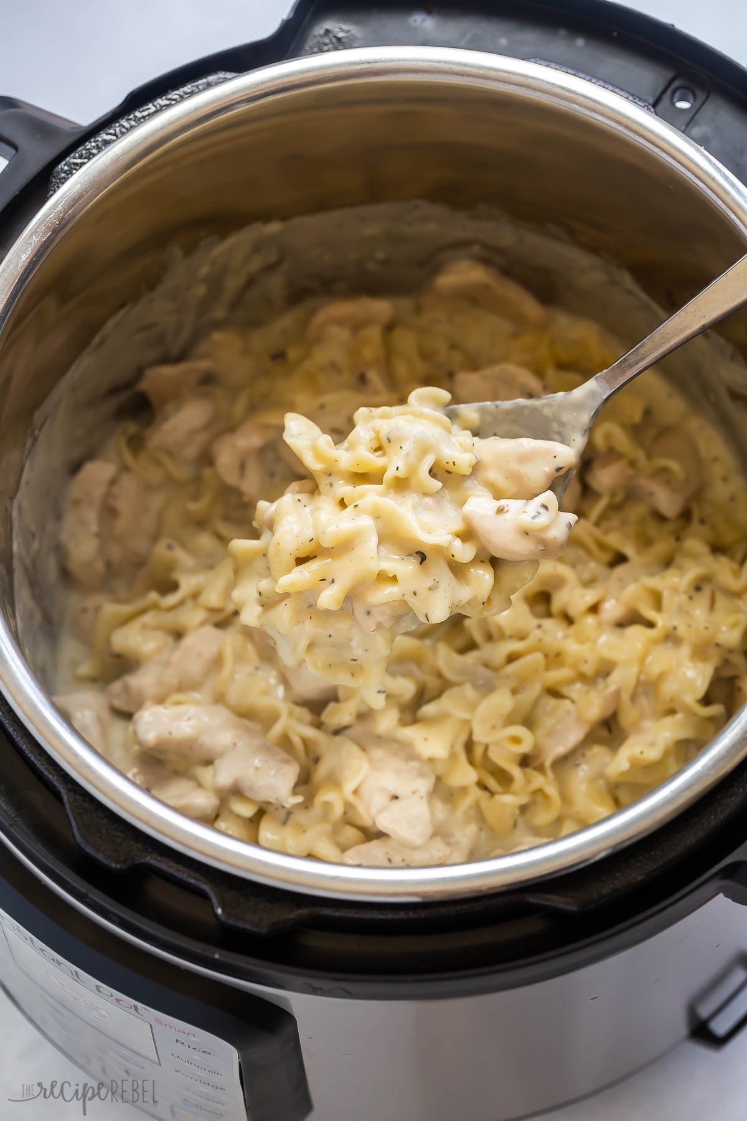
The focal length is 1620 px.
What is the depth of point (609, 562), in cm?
51.6
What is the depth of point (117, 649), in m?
0.49
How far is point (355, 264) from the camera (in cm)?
52.4
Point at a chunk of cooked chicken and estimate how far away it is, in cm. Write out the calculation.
Position in the image: (218, 748)
Edge pixels: (137, 712), (295, 781)
Size in the image = √((295 − 137)² + (781 − 712)²) = 172 px
Real size ≈ 4.9 cm
Depth = focal length × real size ÷ size in the image = 1620 × 4.9 ÷ 172 = 46.2 cm
